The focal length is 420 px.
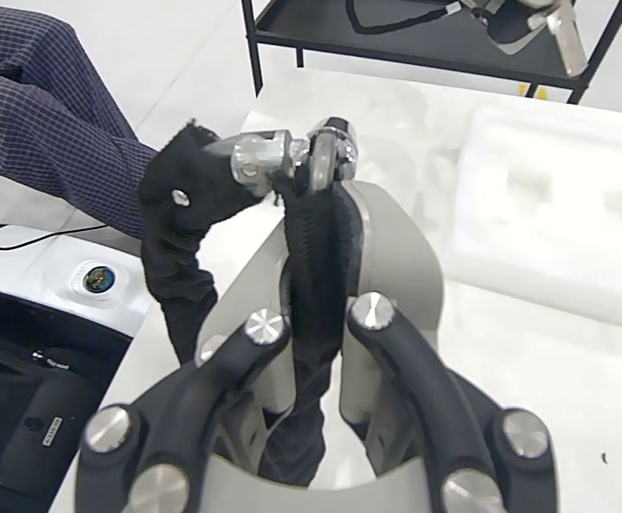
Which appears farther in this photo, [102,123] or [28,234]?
[102,123]

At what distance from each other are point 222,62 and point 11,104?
1.019 m

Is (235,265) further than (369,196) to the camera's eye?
Yes

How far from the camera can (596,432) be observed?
295 millimetres

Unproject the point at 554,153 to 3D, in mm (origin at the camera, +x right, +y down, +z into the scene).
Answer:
(237, -100, 386)

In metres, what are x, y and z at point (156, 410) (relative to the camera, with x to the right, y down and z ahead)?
(-0.028, 0.028, 0.078)

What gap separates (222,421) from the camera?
7.5 centimetres

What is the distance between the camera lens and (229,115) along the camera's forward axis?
1400 mm

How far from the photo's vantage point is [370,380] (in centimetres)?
8.5

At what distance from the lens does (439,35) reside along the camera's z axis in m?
0.880

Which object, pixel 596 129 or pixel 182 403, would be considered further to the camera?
pixel 596 129

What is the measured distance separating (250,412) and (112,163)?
2.827ft

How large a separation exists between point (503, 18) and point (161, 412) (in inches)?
8.02

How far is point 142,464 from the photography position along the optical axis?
6.5 centimetres

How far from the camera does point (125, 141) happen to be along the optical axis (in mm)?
877

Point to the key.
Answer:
(565, 37)

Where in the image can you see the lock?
(262, 157)

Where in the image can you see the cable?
[182,223]

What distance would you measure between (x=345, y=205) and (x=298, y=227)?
0.012 metres

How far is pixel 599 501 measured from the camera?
274mm
